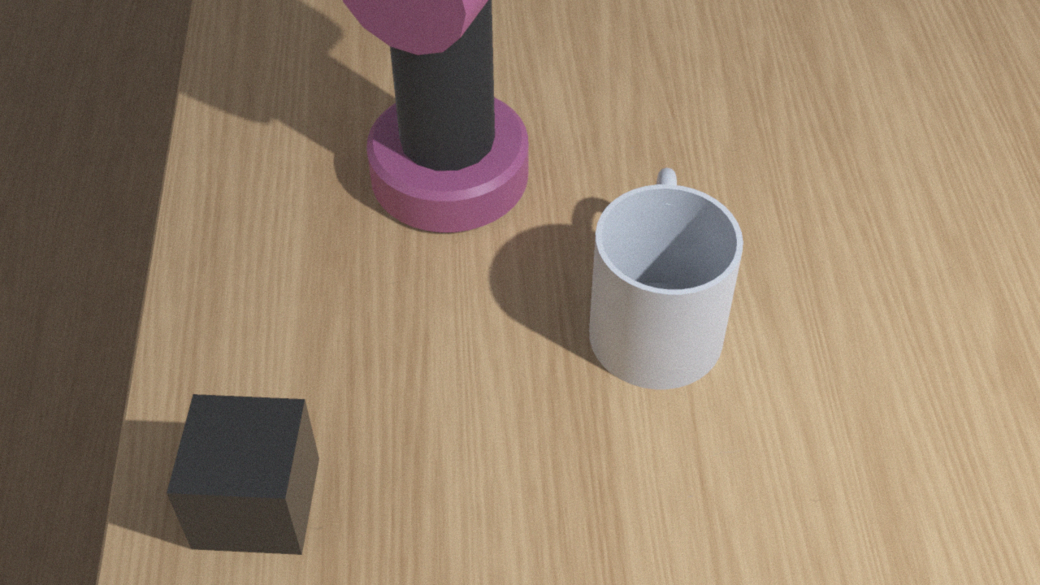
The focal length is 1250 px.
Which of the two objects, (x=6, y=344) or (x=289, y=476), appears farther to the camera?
(x=6, y=344)

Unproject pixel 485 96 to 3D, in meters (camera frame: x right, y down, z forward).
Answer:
(-0.020, -0.111, 0.708)

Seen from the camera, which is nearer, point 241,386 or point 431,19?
point 431,19

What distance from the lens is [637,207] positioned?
668 millimetres

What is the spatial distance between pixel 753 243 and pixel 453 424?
0.22 meters

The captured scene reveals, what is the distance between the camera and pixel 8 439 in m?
1.55

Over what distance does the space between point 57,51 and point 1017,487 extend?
5.782 feet

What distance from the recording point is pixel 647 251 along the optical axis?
69.9 cm

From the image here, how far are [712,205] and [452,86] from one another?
0.16 m

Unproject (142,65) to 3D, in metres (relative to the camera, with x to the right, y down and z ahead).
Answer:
(-0.600, -0.361, 1.988)

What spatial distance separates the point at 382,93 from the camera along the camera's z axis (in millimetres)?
829

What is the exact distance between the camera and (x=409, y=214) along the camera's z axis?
2.431ft

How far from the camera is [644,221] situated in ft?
2.23

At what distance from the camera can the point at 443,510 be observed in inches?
24.90

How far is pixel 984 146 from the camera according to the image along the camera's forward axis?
31.34 inches

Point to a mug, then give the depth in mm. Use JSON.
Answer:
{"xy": [669, 257], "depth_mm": 702}

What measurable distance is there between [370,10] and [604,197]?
0.20m

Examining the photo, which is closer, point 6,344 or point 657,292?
point 657,292
